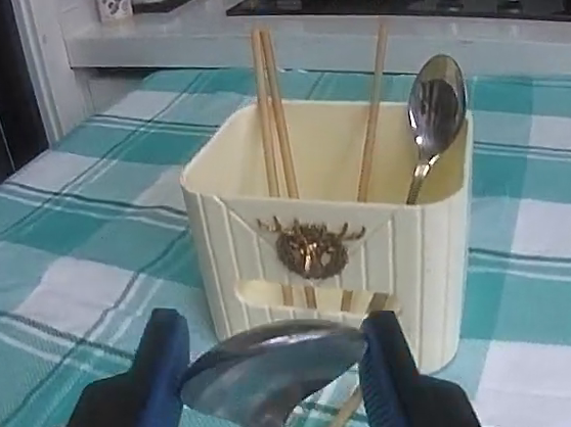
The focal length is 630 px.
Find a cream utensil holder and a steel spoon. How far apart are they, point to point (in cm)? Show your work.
Cream utensil holder: at (409, 252), depth ≈ 31.4 cm
Steel spoon: at (261, 372), depth ≈ 10.6 cm
Gap across the image ≈ 7.4 cm
Depth gap = 31.4 - 10.6 = 20.8 cm
Total distance = √(gap across the image² + depth gap²) = √(7.4² + 20.8²) = 22.1 cm
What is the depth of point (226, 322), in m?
0.384
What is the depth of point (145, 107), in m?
0.799
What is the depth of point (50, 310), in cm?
45.6
